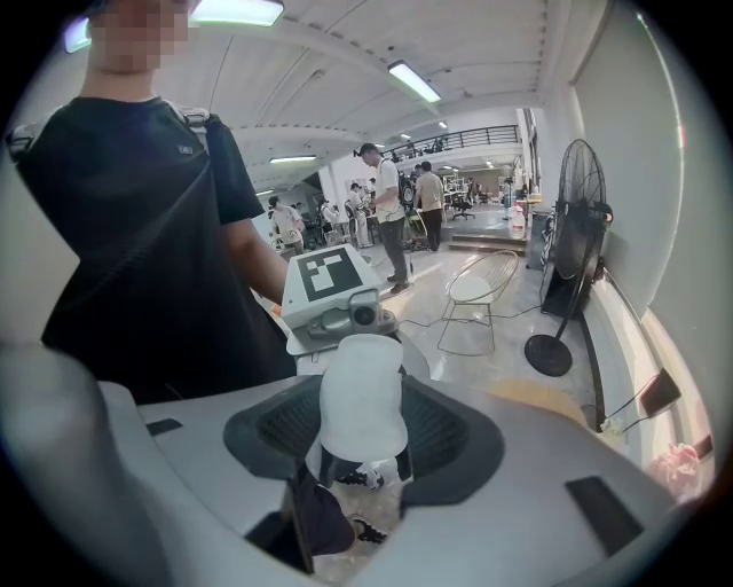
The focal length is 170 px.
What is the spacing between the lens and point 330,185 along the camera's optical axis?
4.76m

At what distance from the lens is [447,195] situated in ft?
13.97

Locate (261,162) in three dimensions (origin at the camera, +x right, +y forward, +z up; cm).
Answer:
(-254.1, 325.7, 314.4)

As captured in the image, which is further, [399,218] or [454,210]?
[454,210]

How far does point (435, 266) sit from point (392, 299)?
114.9cm

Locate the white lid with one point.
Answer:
[360, 394]

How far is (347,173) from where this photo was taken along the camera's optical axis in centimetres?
463.1

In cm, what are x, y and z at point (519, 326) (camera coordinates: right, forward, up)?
(145.9, 130.4, -33.6)

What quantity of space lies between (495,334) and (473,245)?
90.06 inches

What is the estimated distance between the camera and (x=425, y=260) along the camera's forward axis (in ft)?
10.11

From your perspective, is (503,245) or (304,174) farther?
(304,174)

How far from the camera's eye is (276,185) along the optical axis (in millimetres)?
4713

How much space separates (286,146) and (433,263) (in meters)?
3.99

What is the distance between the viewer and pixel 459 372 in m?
1.13

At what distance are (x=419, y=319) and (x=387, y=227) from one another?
109.2 cm

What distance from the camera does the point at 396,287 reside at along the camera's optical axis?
2.38m

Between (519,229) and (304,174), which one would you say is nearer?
(519,229)

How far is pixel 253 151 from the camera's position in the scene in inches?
104.04
